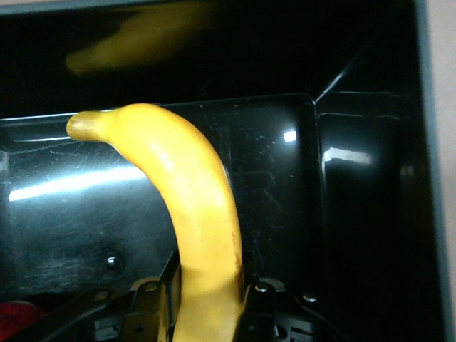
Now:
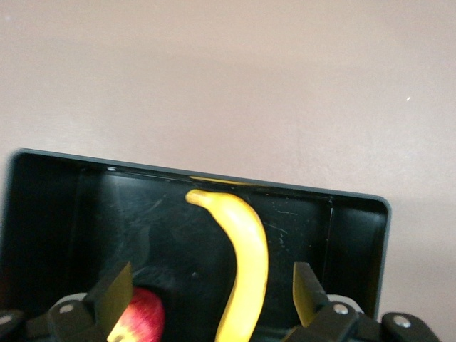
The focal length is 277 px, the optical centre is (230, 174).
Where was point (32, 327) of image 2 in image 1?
on the gripper
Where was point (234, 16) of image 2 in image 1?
out of view
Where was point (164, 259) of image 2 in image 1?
[58, 246]
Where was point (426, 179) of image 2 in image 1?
out of view
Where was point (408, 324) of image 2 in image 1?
on the gripper
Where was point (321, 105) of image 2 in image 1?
out of view
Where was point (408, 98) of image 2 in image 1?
out of view
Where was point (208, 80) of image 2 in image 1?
out of view
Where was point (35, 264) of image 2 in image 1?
out of view
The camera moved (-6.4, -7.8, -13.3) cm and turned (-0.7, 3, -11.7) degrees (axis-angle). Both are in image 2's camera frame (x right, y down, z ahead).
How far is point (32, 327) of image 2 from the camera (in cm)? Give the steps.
Same point in image 1: it moves with the camera, so can't triangulate
Estimated depth ≈ 10.1 cm
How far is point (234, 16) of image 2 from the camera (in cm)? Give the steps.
Same point in image 1: out of view, so can't triangulate
Estimated depth ≈ 33.0 cm
